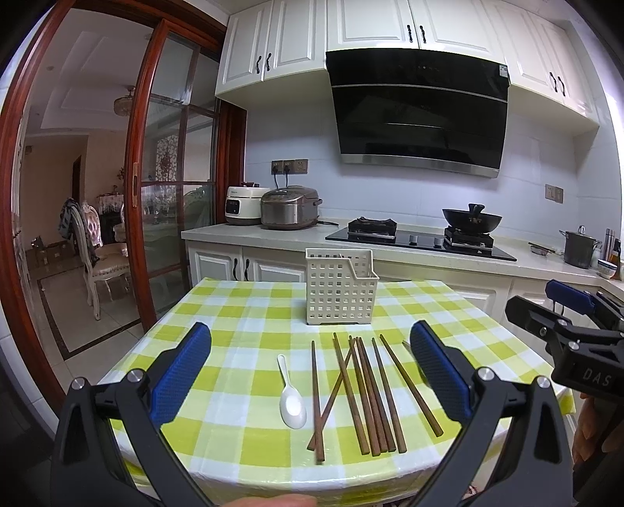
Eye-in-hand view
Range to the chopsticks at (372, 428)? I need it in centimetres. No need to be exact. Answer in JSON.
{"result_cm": 23}

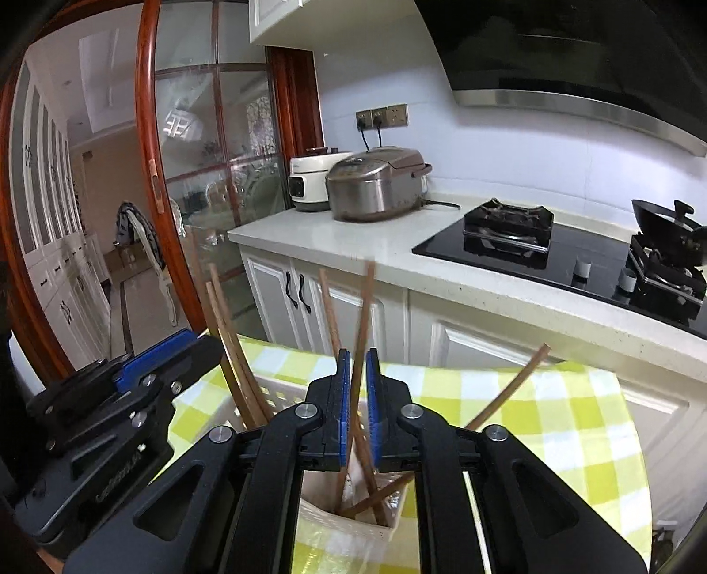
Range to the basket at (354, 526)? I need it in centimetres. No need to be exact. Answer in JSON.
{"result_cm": 13}

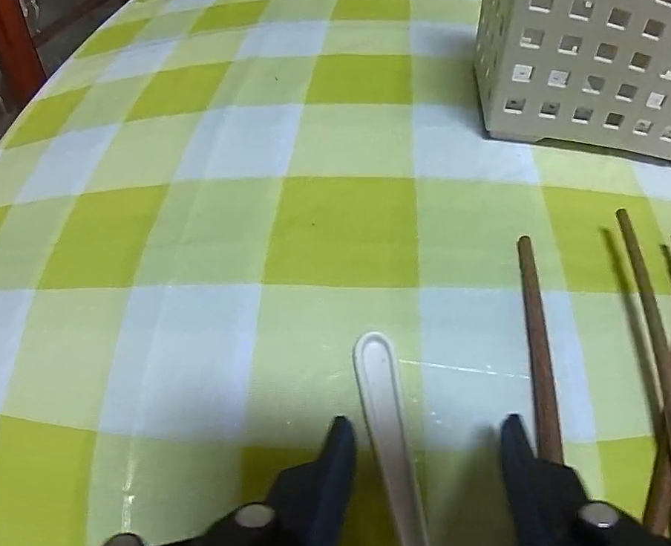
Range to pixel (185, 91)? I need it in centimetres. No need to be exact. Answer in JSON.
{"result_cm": 26}

